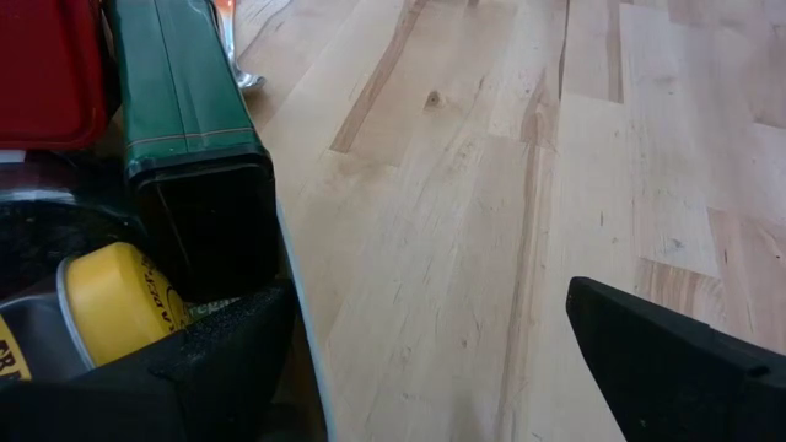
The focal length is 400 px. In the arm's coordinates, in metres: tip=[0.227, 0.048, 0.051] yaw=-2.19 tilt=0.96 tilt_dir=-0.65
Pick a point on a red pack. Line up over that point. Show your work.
Red pack: pixel (53, 75)
Where the gripper would land: (413, 364)
Error right in the image ≈ -0.085 m
Error up in the image ≈ 0.026 m
Image right, in the arm's axes = (cos(yaw), sin(yaw)) = (cos(-2.19), sin(-2.19)) = (-0.580, -0.814)
Image up, in the arm's axes = (-sin(yaw), cos(yaw)) = (0.814, -0.580)
Move = error right · image right + error up · image up = -0.085 · (-0.580, -0.814) + 0.026 · (0.814, -0.580) = (0.070, 0.054) m
Target = tip + move = (0.227, 0.048) + (0.070, 0.054) = (0.297, 0.102) m
Length of the move = √(0.070² + 0.054²) = 0.088 m
Lined up already (within 0.02 m)? 0.088 ≥ 0.02, so no
